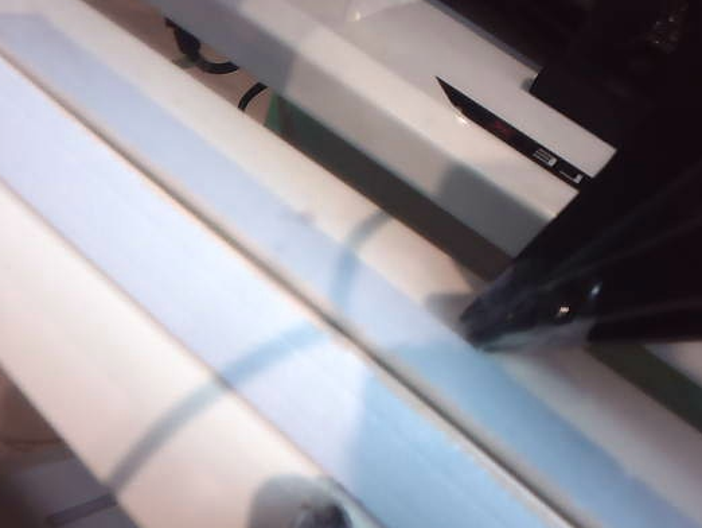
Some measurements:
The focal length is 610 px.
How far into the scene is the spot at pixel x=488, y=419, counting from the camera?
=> 11.6 cm
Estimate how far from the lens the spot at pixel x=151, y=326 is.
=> 12.8 cm
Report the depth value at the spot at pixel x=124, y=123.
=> 14.2 cm
